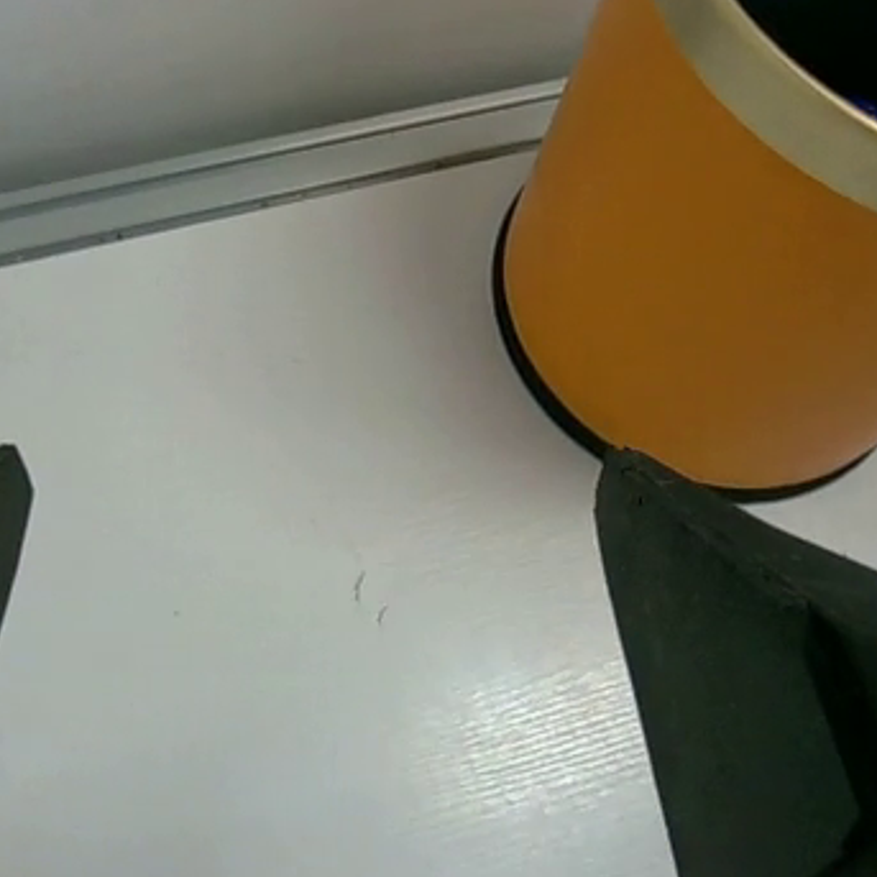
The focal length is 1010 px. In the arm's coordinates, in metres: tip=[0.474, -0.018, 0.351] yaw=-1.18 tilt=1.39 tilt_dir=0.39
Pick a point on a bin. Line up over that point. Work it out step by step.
Bin: at (750, 279)
Spot straight below the gripper: (308, 762)
Error right in the picture: about 0.154 m
Error up in the picture: about 0.135 m
Picture right, in the arm's axes = (cos(yaw), sin(yaw)) = (cos(-1.18), sin(-1.18)) = (0.381, -0.925)
Picture up, in the arm's axes = (-sin(yaw), cos(yaw)) = (0.925, 0.381)
Move = error right * picture right + error up * picture up = 0.154 * (0.381, -0.925) + 0.135 * (0.925, 0.381) = (0.184, -0.091) m
New position = tip + move = (0.474, -0.018) + (0.184, -0.091) = (0.658, -0.109) m
Length of the move = sqrt(0.184^2 + (-0.091)^2) = 0.205 m
Lined up before the move (within 0.02 m)? 0.205 >= 0.02, so no
